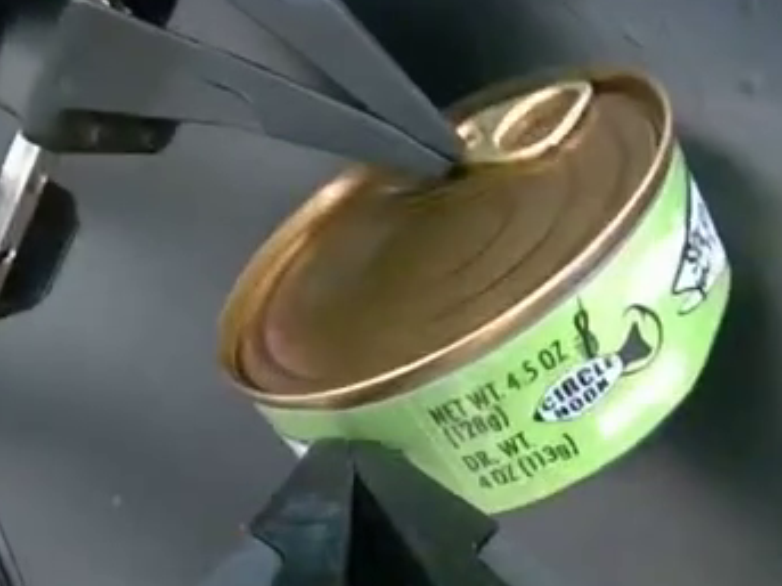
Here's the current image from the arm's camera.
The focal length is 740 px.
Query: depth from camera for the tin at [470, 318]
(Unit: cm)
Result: 11.2 cm
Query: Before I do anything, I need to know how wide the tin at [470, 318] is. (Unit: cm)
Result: 7.8 cm
